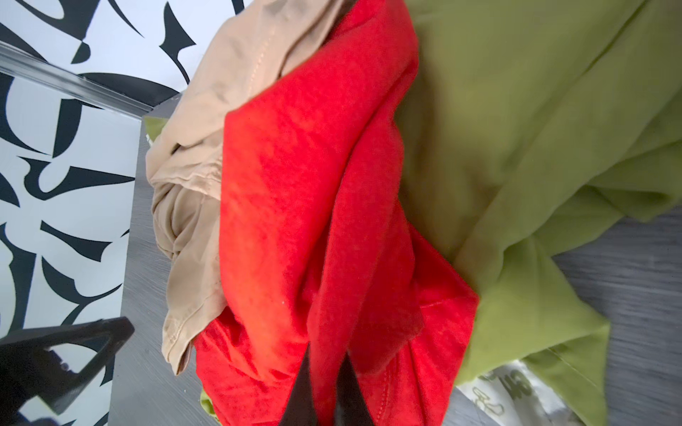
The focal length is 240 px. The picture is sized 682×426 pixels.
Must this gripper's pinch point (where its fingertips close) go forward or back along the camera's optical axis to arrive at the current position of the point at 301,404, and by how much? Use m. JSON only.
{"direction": "back", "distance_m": 0.034}

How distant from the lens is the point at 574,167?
88 millimetres

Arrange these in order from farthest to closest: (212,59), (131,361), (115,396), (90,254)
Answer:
(90,254) → (115,396) → (131,361) → (212,59)

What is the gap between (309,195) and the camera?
0.10 m

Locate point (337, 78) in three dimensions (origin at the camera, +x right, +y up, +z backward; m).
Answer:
(0.005, 0.050, -0.094)

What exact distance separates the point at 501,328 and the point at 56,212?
714 mm

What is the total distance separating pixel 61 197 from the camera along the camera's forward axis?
1.556ft

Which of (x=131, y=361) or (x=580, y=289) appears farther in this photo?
(x=131, y=361)

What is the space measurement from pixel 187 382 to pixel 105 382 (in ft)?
1.24

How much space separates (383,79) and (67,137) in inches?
26.22

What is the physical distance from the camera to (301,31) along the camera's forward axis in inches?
4.41

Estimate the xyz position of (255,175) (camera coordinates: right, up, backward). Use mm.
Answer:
(-32, 17, -110)

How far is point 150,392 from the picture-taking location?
0.39 meters

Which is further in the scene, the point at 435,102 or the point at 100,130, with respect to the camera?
the point at 100,130

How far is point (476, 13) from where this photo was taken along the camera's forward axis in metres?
0.12

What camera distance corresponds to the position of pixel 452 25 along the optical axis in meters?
0.12

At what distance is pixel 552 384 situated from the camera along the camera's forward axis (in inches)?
4.48

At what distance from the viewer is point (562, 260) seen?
0.12 meters

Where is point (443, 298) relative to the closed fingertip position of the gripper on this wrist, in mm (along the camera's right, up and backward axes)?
(61, 11, -26)

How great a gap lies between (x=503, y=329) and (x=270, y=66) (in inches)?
6.70

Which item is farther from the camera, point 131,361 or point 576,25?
point 131,361

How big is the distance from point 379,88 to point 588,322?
0.13m

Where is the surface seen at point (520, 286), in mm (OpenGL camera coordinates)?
(92, -32, -112)

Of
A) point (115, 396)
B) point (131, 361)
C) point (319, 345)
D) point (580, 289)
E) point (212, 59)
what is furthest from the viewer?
point (115, 396)

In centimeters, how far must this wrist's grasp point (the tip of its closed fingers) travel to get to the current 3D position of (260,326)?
4.8

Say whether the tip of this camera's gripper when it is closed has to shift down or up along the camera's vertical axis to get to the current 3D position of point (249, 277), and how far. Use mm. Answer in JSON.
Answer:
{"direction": "up", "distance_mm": 20}
